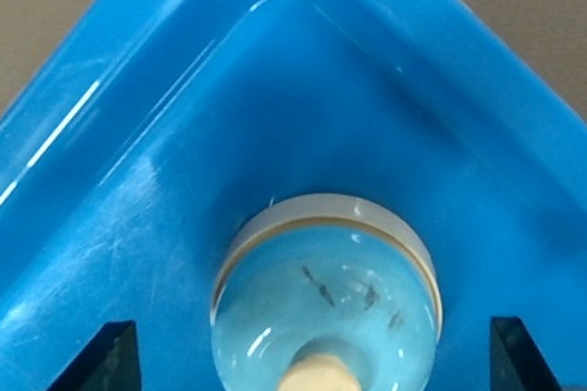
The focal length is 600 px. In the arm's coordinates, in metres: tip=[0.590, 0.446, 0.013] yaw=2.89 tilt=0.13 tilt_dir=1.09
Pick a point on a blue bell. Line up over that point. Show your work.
Blue bell: at (328, 319)
Spot straight below the gripper: (313, 329)
Error right in the image ≈ 0.006 m
Error up in the image ≈ 0.017 m
Image right, in the arm's axes = (cos(yaw), sin(yaw)) = (cos(2.89), sin(2.89)) = (-0.969, 0.249)
Image up, in the arm's axes = (-sin(yaw), cos(yaw)) = (-0.249, -0.969)
Move = error right * image right + error up * image up = 0.006 * (-0.969, 0.249) + 0.017 * (-0.249, -0.969) = (-0.010, -0.015) m
New position = tip + move = (0.590, 0.446) + (-0.010, -0.015) = (0.580, 0.431) m
Distance to move = sqrt((-0.010)^2 + (-0.015)^2) = 0.018 m
Lined up to begin with (within 0.02 m)? 0.018 < 0.02, so yes
